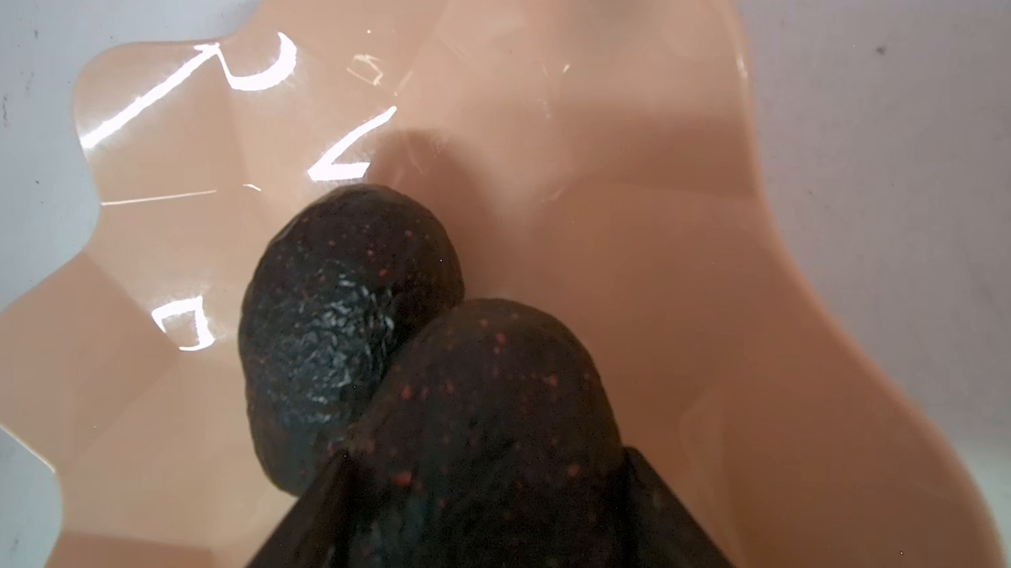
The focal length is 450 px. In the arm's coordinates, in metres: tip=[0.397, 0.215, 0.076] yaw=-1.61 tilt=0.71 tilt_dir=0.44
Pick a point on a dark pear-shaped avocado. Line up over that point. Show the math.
Dark pear-shaped avocado: pixel (479, 374)
Where the gripper would land: (473, 474)
Gap right in the image ≈ 0.008 m
Gap up in the image ≈ 0.022 m
Image right, in the arm's axes = (cos(yaw), sin(yaw)) = (cos(-1.61), sin(-1.61)) = (-0.039, -0.999)
Image up, in the arm's axes = (-sin(yaw), cos(yaw)) = (0.999, -0.039)
Move = gap right × image right + gap up × image up = 0.008 × (-0.039, -0.999) + 0.022 × (0.999, -0.039) = (0.022, -0.009) m
New position = tip + move = (0.397, 0.215) + (0.022, -0.009) = (0.419, 0.206) m
Distance to move = √(0.022² + (-0.009)²) = 0.024 m
Lined up before the move (within 0.02 m)? 0.024 ≥ 0.02, so no
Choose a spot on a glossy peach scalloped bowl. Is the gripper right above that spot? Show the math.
Glossy peach scalloped bowl: pixel (556, 133)
Where the gripper would land: (473, 474)
Gap right in the image ≈ 0.014 m
Gap up in the image ≈ 0.078 m
Image right, in the arm's axes = (cos(yaw), sin(yaw)) = (cos(-1.61), sin(-1.61)) = (-0.039, -0.999)
Image up, in the arm's axes = (-sin(yaw), cos(yaw)) = (0.999, -0.039)
Move = gap right × image right + gap up × image up = 0.014 × (-0.039, -0.999) + 0.078 × (0.999, -0.039) = (0.077, -0.017) m
New position = tip + move = (0.397, 0.215) + (0.077, -0.017) = (0.474, 0.198) m
Distance to move = √(0.077² + (-0.017)²) = 0.079 m
Lined up (within 0.02 m)? 0.079 ≥ 0.02, so no
